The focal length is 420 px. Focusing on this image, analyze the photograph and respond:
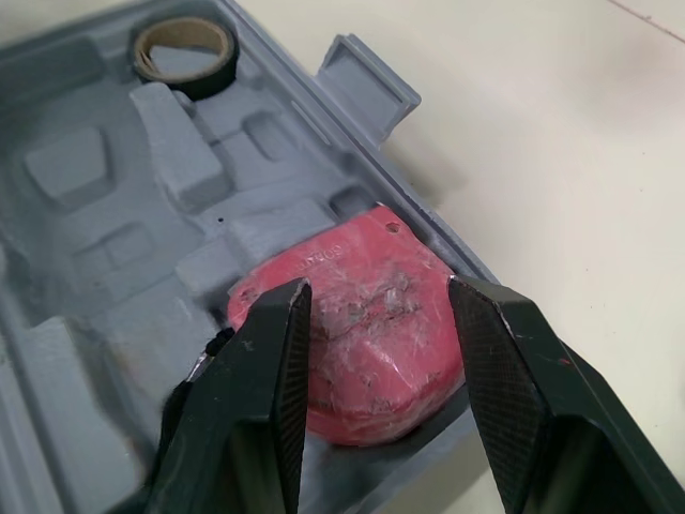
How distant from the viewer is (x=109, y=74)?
16.6 centimetres

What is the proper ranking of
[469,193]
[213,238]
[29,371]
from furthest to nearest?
[469,193]
[213,238]
[29,371]

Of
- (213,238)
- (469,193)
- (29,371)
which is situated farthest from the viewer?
(469,193)

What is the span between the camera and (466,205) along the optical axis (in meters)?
0.151

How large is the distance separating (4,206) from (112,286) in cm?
5.2

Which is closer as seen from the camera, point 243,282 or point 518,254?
point 243,282

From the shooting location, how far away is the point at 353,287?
112 millimetres

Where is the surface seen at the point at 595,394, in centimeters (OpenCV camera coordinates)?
(3.7, 2.0, 6.1)

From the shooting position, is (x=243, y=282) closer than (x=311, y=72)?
Yes

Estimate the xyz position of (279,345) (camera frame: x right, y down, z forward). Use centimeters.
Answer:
(-1.1, 1.5, 7.3)

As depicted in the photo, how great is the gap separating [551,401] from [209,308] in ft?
0.309

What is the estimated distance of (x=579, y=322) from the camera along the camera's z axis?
13.2 centimetres

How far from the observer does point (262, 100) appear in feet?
0.520

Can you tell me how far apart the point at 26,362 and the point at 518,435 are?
117 mm

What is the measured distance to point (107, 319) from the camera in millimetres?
120

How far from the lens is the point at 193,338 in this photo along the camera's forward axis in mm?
119

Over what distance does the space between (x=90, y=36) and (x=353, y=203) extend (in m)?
0.131

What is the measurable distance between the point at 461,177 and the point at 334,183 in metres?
0.050

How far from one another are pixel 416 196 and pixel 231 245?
2.30 inches

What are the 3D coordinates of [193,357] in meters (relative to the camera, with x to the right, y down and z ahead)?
(-0.042, 0.027, 0.117)

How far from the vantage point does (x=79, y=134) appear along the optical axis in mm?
152

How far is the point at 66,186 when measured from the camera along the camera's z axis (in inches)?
5.61

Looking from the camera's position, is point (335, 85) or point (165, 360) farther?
point (335, 85)
